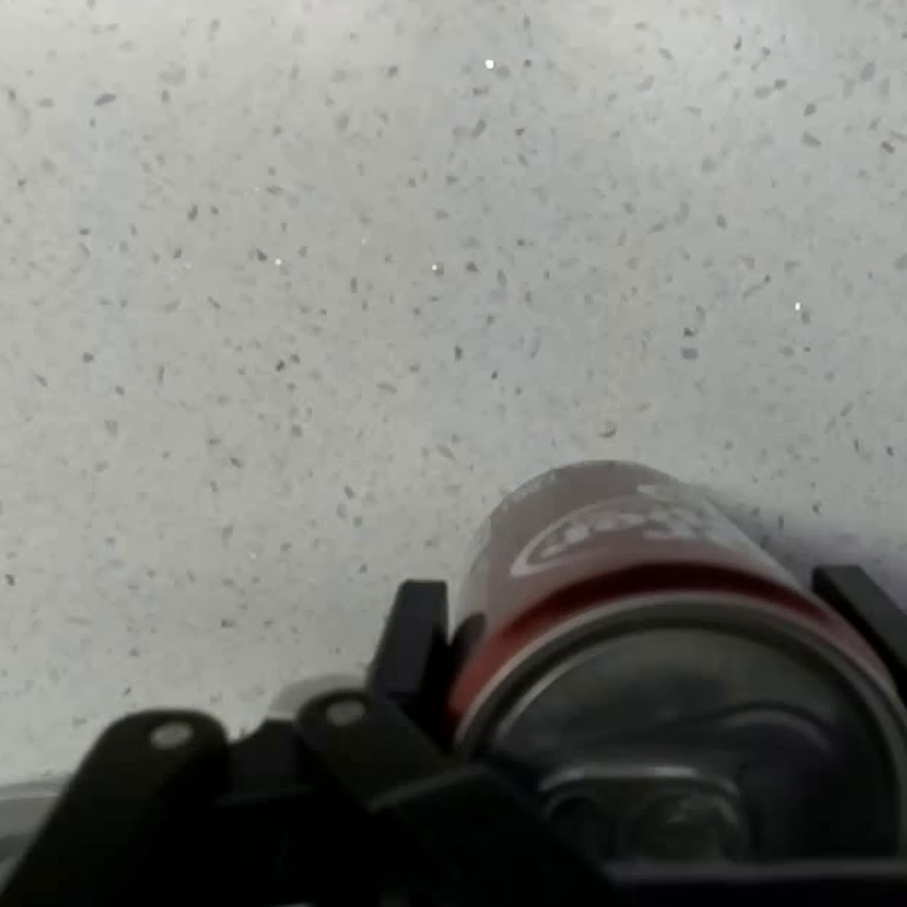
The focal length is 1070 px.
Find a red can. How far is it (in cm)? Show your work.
Position in the image: (677, 693)
Endpoints: (465, 660), (878, 660)
Span in the image = 878 - 465 = 413 px
Physical span ≈ 4.8 cm
Depth = focal length × physical span / span in the image = 1070 × 4.8 / 413 = 12.4 cm
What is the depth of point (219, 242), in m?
0.224
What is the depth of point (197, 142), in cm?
22.0
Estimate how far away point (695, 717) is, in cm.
12.2
